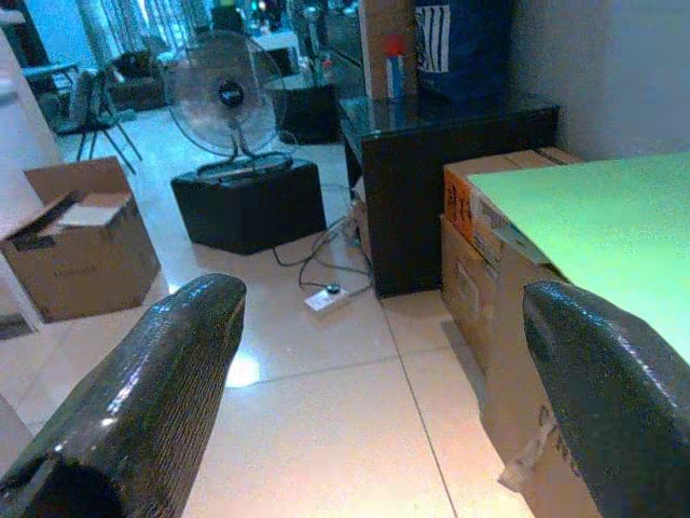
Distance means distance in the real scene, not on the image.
Please give distance of pixel x=449, y=433 from pixel x=466, y=257. Roughly is fine.
Answer: approximately 40 cm
Give me the depth of pixel x=449, y=433. Roughly is fine.
Answer: approximately 94 cm
Of pixel x=466, y=257 and pixel x=591, y=243, is the latter farther from the camera? Reply YES or NO.
Answer: NO
